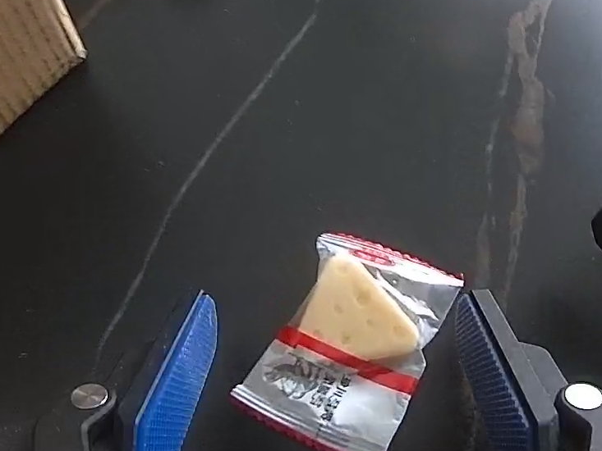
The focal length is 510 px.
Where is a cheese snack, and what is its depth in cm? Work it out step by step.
Position in the image: (346, 348)
Edges: (293, 319), (418, 378)
Span in the image = √((418 − 293)² + (378 − 319)²) = 138 px
True span ≈ 3.7 cm
Distance = focal length × true span ÷ span in the image = 510 × 3.7 ÷ 138 = 13.7 cm
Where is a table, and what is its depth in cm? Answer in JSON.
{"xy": [425, 41], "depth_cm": 20.7}
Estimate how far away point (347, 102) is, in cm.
19.0
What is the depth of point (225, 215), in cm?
16.5
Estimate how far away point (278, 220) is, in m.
0.162
